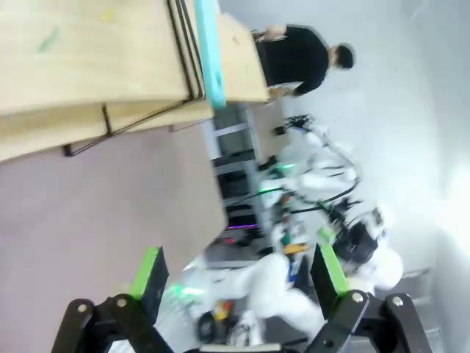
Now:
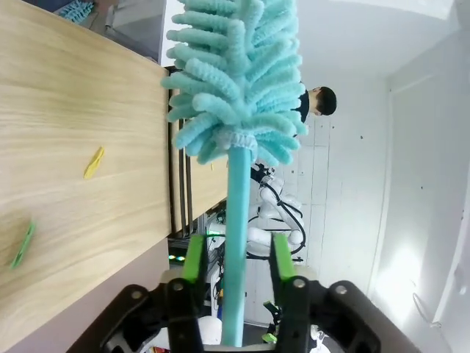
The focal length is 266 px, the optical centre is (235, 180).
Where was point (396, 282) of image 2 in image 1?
[460, 210]
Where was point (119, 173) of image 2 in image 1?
[128, 28]
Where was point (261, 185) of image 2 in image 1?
[303, 132]
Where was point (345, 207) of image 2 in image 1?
[395, 144]
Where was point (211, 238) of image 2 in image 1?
[267, 194]
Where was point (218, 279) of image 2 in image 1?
[282, 234]
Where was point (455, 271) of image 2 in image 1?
out of view
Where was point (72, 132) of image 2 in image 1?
out of view
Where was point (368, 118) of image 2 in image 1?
[394, 51]
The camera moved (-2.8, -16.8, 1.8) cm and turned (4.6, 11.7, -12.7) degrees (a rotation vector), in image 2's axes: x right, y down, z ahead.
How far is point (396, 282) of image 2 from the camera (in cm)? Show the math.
In image 1: (460, 210)
Lens distortion: too large to triangulate
Depth ≈ 250.0 cm
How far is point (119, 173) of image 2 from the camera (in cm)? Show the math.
In image 1: (128, 28)
Lens distortion: too large to triangulate
Depth ≈ 21.3 cm
